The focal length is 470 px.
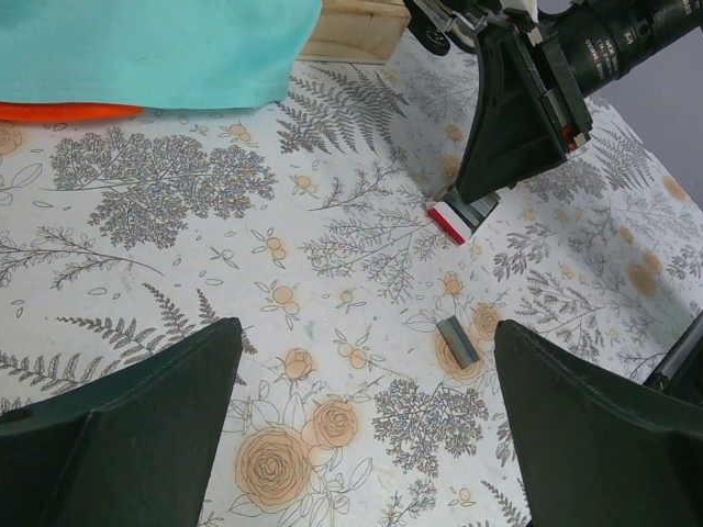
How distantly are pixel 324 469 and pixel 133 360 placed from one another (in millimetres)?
113

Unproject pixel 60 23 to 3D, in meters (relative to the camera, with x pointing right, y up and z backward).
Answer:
(-0.165, 0.136, -0.276)

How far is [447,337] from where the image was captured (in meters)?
0.324

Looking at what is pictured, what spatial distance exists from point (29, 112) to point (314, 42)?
0.722ft

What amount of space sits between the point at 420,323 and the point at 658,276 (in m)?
0.314

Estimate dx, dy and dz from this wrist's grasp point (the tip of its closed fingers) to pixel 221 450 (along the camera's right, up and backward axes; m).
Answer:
(-0.070, -0.073, -0.087)

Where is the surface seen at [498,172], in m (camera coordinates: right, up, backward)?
(0.111, 0.068, -0.352)

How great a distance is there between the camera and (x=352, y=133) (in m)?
0.391

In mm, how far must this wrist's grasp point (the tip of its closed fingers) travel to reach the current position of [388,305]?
172

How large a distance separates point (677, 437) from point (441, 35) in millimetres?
533

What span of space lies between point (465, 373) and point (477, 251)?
109mm

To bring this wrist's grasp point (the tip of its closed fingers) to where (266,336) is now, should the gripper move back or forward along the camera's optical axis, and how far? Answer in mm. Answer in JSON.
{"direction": "forward", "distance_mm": 126}

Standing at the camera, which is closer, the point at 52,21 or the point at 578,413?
the point at 578,413

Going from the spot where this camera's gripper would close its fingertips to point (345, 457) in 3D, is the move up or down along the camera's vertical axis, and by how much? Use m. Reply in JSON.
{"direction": "down", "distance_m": 0.086}

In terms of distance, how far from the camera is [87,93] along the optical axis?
28.4 cm

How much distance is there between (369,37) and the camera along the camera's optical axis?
420 millimetres

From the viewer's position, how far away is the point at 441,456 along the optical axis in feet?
0.919

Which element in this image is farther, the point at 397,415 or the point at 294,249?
the point at 294,249

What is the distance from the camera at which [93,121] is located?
0.986 ft

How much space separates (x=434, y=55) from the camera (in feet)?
1.657

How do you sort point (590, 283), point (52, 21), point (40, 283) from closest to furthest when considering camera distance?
point (40, 283) → point (52, 21) → point (590, 283)

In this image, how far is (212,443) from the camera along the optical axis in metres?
0.126

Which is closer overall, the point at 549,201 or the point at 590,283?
the point at 590,283

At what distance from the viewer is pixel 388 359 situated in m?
0.299

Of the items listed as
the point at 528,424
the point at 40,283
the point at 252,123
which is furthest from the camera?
the point at 252,123

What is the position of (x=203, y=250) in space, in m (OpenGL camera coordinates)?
(-0.087, 0.007, -0.286)

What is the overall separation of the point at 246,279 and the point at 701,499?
25.7cm
